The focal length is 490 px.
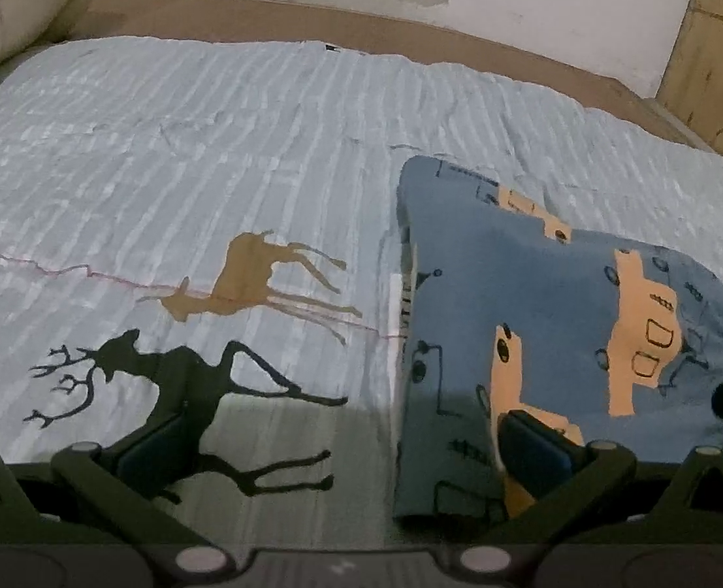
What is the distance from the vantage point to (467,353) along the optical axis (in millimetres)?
164

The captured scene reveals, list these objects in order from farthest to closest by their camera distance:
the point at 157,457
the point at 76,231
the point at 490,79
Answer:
1. the point at 490,79
2. the point at 76,231
3. the point at 157,457

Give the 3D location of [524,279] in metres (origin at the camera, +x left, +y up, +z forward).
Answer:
(-0.066, 0.006, 0.190)

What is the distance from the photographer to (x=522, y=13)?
119.7 cm

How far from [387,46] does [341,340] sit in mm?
869

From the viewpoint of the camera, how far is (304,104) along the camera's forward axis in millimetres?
419

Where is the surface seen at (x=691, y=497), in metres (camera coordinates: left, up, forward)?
(-0.063, -0.038, 0.070)

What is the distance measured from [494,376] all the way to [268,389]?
81 mm

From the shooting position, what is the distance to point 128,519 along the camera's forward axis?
0.067 meters

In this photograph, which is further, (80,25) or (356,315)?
(80,25)

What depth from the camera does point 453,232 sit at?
0.651ft

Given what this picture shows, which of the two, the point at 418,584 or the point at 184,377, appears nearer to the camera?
the point at 418,584

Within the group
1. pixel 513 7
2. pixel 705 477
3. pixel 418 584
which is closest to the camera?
pixel 418 584

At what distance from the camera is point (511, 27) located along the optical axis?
123.3cm

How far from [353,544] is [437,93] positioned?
0.482 metres

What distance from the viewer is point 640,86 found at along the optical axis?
1.288 metres

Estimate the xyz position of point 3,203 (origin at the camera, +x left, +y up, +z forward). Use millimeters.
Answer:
(227, 59, 243)

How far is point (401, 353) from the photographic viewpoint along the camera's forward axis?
197mm

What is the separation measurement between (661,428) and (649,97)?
1574 millimetres

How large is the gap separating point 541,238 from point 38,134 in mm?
379

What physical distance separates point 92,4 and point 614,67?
1571 millimetres

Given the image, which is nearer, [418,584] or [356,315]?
[418,584]

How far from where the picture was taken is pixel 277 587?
0.053 meters
